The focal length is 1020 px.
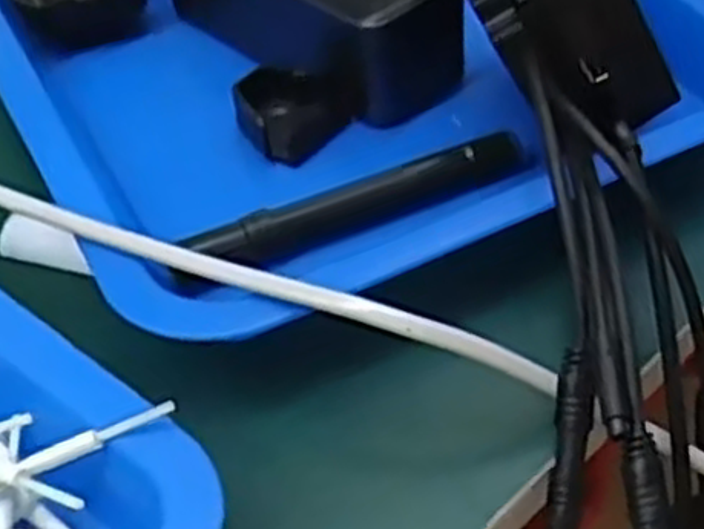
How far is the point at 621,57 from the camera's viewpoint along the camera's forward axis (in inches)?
13.29

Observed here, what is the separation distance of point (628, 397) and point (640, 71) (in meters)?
0.131

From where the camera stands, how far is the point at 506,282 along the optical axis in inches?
14.26

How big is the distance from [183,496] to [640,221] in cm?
15.5

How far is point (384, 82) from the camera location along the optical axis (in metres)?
0.386

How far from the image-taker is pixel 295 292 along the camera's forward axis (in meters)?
0.297

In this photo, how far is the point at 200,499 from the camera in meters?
0.257

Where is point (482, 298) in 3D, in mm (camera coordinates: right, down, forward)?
(47, 12, 365)

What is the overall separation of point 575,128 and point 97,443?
166 mm

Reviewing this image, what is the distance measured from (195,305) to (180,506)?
67mm

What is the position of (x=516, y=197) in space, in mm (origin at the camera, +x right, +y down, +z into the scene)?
(54, -22, 330)

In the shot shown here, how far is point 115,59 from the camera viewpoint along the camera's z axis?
441 millimetres

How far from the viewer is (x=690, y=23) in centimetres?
38.9

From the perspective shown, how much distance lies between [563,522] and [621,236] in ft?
0.290

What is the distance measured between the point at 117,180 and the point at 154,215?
0.085 feet

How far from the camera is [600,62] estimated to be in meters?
0.338

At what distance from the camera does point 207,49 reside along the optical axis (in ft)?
1.470

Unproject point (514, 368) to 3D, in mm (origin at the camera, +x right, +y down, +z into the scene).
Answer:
(46, 30, 286)
